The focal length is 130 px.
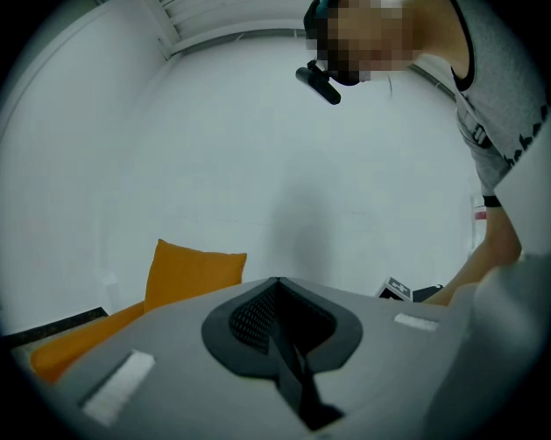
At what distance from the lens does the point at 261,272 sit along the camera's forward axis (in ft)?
1.595

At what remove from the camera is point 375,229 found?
47.2 cm

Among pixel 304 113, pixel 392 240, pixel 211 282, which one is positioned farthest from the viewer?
pixel 304 113

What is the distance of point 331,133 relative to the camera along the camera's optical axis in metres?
0.508

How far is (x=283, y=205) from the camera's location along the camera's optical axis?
0.500 metres

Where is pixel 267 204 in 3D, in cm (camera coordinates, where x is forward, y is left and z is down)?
(50.3, 3.0, -6.1)

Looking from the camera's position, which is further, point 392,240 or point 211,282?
point 392,240

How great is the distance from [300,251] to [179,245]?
51.5 cm

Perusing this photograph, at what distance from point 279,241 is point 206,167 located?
1.484ft

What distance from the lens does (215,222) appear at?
1.663ft

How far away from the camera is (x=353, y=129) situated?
504mm

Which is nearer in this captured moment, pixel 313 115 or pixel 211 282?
pixel 211 282

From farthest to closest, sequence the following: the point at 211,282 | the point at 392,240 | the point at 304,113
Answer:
the point at 304,113 → the point at 392,240 → the point at 211,282

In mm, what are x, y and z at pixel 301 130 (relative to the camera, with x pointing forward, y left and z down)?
(515, -118, -399)

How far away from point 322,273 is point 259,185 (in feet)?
1.386

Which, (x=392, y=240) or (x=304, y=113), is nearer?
(x=392, y=240)

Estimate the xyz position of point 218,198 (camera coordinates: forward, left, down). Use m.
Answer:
(0.513, 0.234, -0.090)

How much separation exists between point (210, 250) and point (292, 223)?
13.48 inches

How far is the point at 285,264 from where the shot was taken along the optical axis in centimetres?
48.6

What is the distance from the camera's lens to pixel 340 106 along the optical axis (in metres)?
0.514

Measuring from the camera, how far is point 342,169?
496 mm

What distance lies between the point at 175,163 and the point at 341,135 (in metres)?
0.806

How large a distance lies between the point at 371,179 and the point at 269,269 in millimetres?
573
